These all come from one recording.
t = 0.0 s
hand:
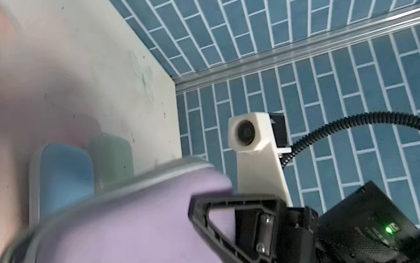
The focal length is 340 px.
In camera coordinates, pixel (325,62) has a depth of 34.6 inches.
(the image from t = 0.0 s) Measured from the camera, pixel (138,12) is 26.1 inches away.
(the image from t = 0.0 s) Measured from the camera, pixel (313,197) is 32.0 inches away.
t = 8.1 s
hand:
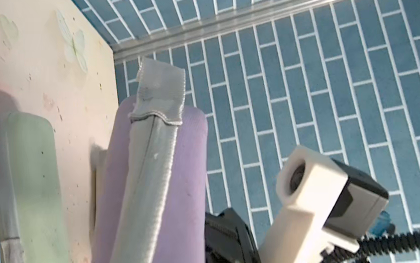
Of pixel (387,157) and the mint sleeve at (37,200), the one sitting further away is pixel (387,157).
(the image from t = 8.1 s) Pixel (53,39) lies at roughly 19.1 inches from the camera.
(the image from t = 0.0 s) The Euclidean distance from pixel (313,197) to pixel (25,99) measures 26.1 inches.
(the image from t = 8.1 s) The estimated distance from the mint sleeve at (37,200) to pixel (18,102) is 5.1 inches.
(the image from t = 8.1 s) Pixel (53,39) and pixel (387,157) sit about 26.1 inches from each other.
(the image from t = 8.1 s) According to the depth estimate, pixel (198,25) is 32.3 inches from the camera.
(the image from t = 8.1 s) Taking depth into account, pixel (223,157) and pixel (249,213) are 4.9 inches apart.
